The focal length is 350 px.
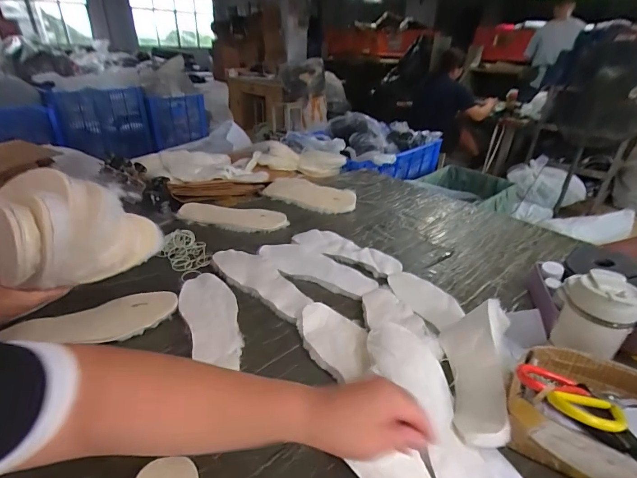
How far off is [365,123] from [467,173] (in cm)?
52.1

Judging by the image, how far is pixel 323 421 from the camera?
31.7cm

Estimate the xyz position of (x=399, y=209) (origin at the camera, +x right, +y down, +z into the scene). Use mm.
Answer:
(243, -88, 1049)

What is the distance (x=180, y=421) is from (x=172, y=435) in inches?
0.60

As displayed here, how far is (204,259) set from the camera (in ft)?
2.497

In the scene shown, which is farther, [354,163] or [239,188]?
[354,163]

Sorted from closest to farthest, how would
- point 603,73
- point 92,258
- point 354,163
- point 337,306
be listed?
point 92,258, point 337,306, point 354,163, point 603,73

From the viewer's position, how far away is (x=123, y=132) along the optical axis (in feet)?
8.087

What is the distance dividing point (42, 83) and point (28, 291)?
2175mm

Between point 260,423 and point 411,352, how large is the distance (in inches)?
10.34

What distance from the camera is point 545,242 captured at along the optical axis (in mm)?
891

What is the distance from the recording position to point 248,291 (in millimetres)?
685

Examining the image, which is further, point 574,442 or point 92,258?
point 92,258

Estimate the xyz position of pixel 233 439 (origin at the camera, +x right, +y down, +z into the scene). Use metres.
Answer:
(-0.077, 0.181, 0.317)

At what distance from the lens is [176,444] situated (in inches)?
12.47

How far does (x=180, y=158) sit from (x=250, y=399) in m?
1.005

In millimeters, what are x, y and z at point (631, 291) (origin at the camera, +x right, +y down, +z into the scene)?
(440, 74, 493)

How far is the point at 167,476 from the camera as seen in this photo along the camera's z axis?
0.371m

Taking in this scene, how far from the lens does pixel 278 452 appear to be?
0.423m

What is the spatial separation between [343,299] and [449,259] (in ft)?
0.999

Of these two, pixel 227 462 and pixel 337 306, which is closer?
pixel 227 462

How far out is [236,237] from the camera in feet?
2.957

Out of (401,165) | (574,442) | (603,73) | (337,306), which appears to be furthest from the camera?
(603,73)
